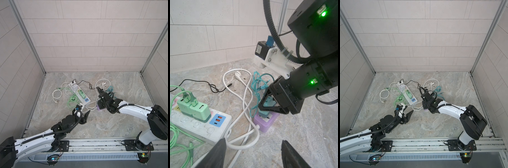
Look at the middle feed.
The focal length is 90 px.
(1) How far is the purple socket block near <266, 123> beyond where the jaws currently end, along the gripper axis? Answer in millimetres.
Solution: Approximately 140 millimetres.
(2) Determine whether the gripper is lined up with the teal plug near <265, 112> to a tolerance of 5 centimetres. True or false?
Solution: False
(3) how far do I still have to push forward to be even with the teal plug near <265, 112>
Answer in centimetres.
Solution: Roughly 13.9 centimetres.
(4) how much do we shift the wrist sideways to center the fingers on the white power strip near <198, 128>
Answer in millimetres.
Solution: 139 millimetres to the left or so.
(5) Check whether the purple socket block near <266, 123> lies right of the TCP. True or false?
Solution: True
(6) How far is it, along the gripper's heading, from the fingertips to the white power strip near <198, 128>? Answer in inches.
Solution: 4.6 inches or so.
